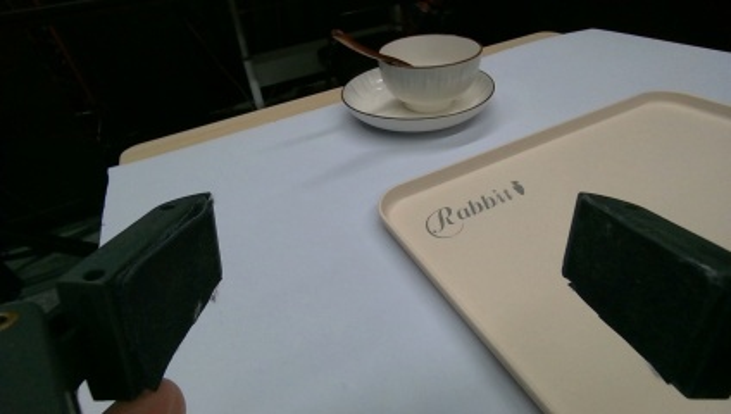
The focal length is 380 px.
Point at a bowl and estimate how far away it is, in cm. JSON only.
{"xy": [428, 85], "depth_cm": 39.3}
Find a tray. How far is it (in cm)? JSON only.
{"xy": [478, 218], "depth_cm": 30.0}
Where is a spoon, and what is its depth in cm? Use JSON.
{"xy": [350, 42], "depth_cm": 34.2}
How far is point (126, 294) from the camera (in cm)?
6.0
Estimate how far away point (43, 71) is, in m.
1.144
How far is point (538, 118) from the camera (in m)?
0.426
